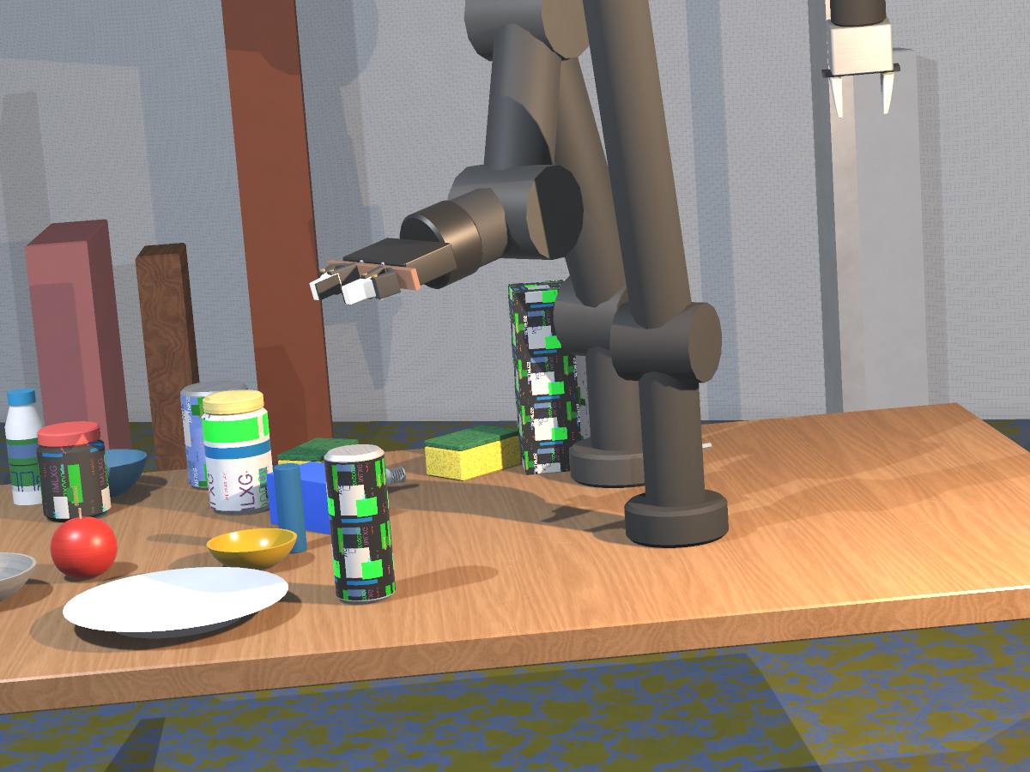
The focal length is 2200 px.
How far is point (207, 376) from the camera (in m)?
6.05
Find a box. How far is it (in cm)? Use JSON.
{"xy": [542, 380], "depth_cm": 235.8}
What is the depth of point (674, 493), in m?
2.05
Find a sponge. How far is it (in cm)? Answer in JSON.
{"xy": [472, 452], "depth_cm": 237.2}
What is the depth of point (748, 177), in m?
5.48
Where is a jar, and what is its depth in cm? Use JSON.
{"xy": [237, 451], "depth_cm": 227.2}
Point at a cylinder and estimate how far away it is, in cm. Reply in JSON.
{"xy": [290, 503], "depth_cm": 211.1}
